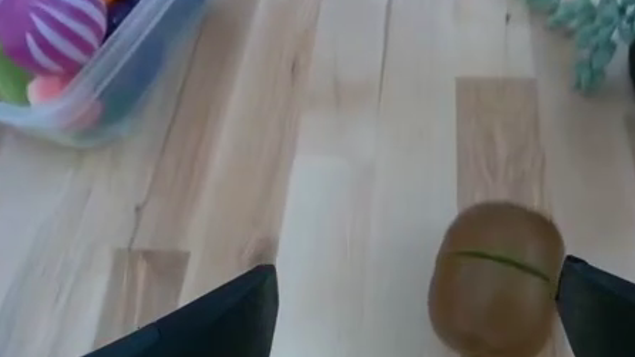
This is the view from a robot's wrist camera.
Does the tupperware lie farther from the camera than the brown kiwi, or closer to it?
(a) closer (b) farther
(b)
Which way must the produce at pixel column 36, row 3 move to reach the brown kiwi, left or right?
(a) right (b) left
(a)
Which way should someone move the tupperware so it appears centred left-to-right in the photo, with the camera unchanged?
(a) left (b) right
(b)
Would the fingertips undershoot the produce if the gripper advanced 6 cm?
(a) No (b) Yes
(b)
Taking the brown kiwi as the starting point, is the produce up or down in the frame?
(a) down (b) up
(b)
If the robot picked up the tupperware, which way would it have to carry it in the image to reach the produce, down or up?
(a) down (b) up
(b)
